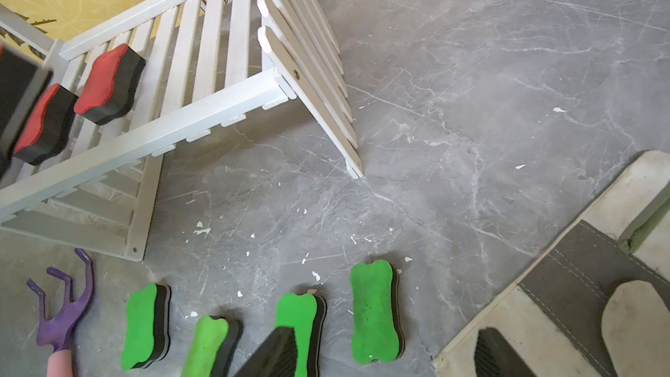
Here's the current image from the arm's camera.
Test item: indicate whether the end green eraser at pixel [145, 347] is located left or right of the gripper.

left

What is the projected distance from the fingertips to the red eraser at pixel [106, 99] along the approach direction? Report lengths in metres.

0.182m

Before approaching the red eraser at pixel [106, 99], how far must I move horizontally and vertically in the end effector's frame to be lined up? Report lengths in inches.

left: 8.8in, up: 1.0in

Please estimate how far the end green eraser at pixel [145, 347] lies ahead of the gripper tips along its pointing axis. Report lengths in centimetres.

12.6cm

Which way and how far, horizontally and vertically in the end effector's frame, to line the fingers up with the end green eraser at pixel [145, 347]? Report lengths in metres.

left: 0.226m, down: 0.184m

